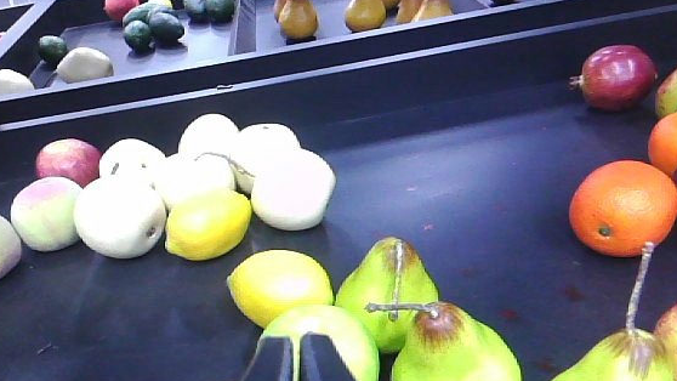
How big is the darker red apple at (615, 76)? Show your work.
Physical size ~ 7.7 cm
Opposite edges: (592, 53), (639, 101)
Apparent size = sqrt((639 - 592)**2 + (101 - 53)**2) = 67 px
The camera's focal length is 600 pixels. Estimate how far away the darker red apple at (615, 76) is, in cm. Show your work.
Distance = focal length * physical size / apparent size = 600 * 7.7 / 67 = 69.0 cm
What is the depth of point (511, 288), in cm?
49.3
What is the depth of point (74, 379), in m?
0.479
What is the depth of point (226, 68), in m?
0.875
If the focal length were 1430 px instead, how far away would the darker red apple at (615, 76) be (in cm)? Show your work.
Distance = focal length * physical size / apparent size = 1430 * 7.7 / 67 = 164.3 cm
